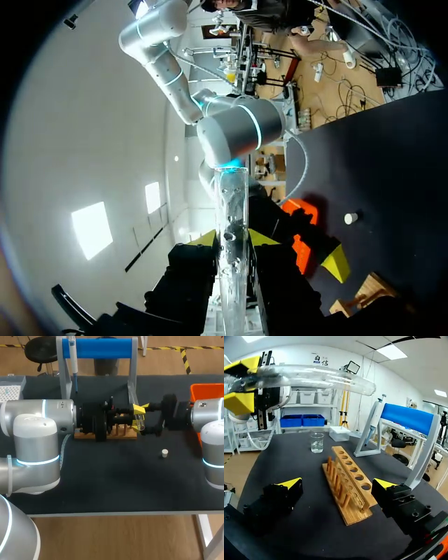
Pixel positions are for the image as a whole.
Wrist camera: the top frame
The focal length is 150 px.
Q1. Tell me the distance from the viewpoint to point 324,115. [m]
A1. It's 1.262 m away.

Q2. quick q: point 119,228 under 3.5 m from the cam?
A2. Yep

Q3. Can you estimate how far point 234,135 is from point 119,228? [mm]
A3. Roughly 2382 mm.

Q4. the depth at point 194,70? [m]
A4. Point 194,70 sits about 4.915 m away.

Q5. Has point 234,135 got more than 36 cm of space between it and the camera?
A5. Nope

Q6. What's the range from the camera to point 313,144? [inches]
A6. It's 15.8 in away.

